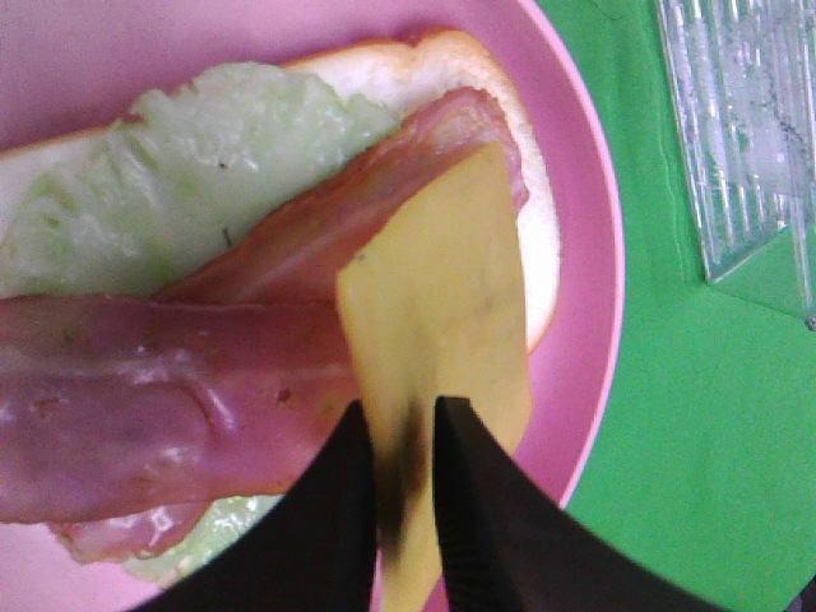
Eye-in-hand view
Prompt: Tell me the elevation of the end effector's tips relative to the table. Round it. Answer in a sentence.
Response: I'd estimate 0.06 meters.

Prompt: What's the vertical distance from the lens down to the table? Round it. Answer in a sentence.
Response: The camera is at 0.16 meters.

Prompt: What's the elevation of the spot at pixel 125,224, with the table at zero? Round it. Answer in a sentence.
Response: Its height is 0.03 meters.

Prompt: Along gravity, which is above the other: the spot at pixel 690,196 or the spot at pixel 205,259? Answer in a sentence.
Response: The spot at pixel 205,259 is higher.

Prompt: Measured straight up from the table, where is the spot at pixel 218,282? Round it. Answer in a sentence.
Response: Its height is 0.03 meters.

